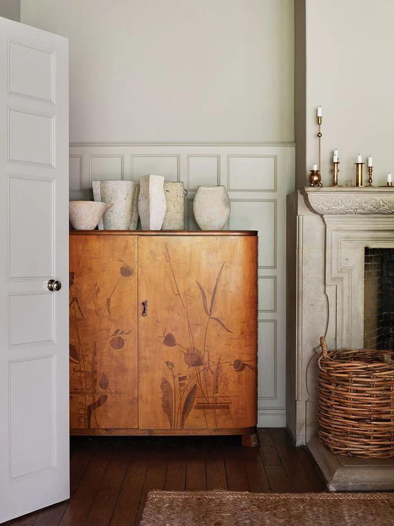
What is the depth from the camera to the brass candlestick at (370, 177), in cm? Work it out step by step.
Edges: (370, 166), (370, 186)
Physical size parallel to the image plane ≈ 12.7 cm
Size in the image = 186 - 166 = 20 px
Focal length ≈ 500 px
Distance from the camera = focal length × physical size / size in the image = 500 × 12.7 / 20 = 317.5 cm
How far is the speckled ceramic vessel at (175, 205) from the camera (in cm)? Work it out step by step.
Edges: (175, 181), (173, 230)
Physical size parallel to the image plane ≈ 33.4 cm
Size in the image = √((175 - 173)² + (230 - 181)²) = 49 px
Distance from the camera = focal length × physical size / size in the image = 500 × 33.4 / 49 = 340.8 cm
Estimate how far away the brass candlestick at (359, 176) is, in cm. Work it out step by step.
Edges: (359, 162), (358, 187)
Physical size parallel to the image plane ≈ 15.1 cm
Size in the image = √((359 - 358)² + (187 - 162)²) = 25 px
Distance from the camera = focal length × physical size / size in the image = 500 × 15.1 / 25 = 302.0 cm
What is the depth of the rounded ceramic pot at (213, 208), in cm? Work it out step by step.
Edges: (211, 186), (211, 231)
Physical size parallel to the image plane ≈ 30.1 cm
Size in the image = 231 - 186 = 45 px
Distance from the camera = focal length × physical size / size in the image = 500 × 30.1 / 45 = 334.4 cm
